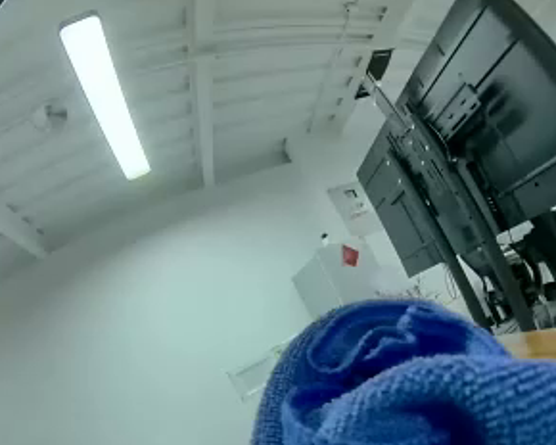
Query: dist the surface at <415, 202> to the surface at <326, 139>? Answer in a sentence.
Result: That's roughly 8 ft.
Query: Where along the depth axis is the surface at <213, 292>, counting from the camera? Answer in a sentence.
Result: I'd say 8 ft.
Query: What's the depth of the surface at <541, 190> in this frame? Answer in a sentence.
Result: It's 2 ft away.
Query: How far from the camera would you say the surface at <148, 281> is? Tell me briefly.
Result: 8 ft from the camera.
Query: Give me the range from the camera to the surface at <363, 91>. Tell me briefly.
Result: Somewhere near 4 ft.
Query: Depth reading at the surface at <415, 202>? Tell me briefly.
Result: 4 ft or so.
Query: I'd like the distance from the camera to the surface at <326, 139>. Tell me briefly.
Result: About 11 ft from the camera.
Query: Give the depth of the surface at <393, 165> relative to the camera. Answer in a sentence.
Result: It's roughly 4 ft from the lens.
